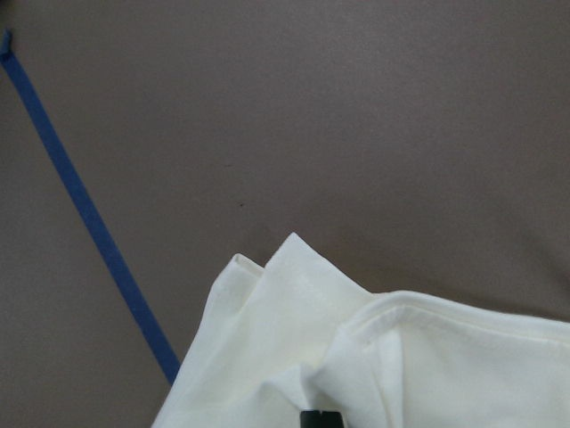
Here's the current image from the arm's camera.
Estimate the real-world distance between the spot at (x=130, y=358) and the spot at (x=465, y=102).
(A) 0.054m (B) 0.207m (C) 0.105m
B
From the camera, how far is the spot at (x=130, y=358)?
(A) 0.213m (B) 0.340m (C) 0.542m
A
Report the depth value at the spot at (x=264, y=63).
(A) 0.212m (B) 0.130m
A
